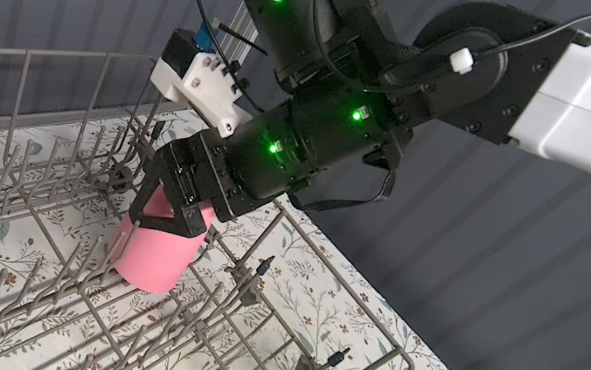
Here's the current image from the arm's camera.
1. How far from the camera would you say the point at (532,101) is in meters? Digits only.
0.278
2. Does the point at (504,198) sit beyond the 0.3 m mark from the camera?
yes
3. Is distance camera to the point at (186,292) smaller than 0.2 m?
no
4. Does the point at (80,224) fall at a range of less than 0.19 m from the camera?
no
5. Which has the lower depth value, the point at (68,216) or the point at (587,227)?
point at (68,216)
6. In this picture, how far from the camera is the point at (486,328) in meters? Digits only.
0.728
